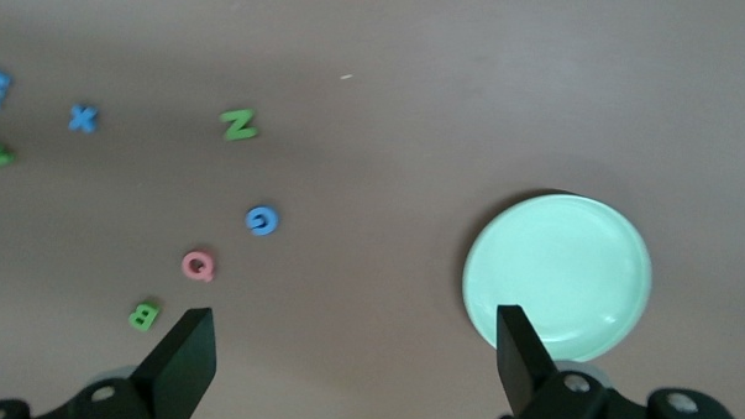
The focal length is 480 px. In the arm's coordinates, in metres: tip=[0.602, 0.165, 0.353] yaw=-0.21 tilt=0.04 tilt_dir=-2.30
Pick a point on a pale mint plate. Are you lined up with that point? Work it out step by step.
Pale mint plate: pixel (561, 256)
Where the gripper would land: (380, 146)
Offset right in the picture ≈ 0.198 m
Offset up in the picture ≈ -0.124 m
Picture right, in the arm's axes = (cos(yaw), sin(yaw)) = (cos(-0.21), sin(-0.21)) = (0.978, -0.208)
Picture up, in the arm's axes = (-sin(yaw), cos(yaw)) = (0.208, 0.978)
Move = offset right × picture right + offset up × picture up = 0.198 × (0.978, -0.208) + (-0.124) × (0.208, 0.978) = (0.168, -0.162) m
Goal = tip + move = (0.602, 0.165) + (0.168, -0.162) = (0.770, 0.003) m
Length of the move = √(0.168² + (-0.162)²) = 0.233 m
Lined up (within 0.02 m)? 0.233 ≥ 0.02, so no
